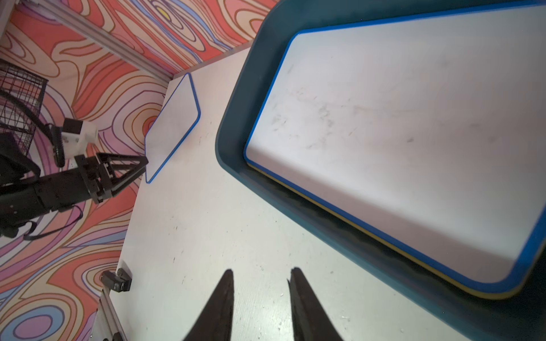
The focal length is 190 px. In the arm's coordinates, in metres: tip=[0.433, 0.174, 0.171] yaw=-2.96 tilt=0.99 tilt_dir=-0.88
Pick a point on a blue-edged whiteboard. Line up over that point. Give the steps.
Blue-edged whiteboard: pixel (401, 123)
Going straight down, the gripper lands at: (350, 262)
Offset right in the image ≈ 0.074 m
Offset up in the image ≈ 0.120 m
Image right, in the arm's axes = (cos(yaw), sin(yaw)) = (cos(-2.96), sin(-2.96)) = (-0.984, -0.181)
Image up, in the arm's axes = (-sin(yaw), cos(yaw)) = (0.181, -0.984)
Move = offset right × image right + offset up × image up = 0.074 × (-0.984, -0.181) + 0.120 × (0.181, -0.984) = (-0.051, -0.131) m
Target = tip + move = (0.433, 0.174) + (-0.051, -0.131) = (0.382, 0.043) m
Length of the move = √((-0.051)² + (-0.131)²) = 0.141 m
Lined up before moving (within 0.02 m)? 0.141 ≥ 0.02, so no
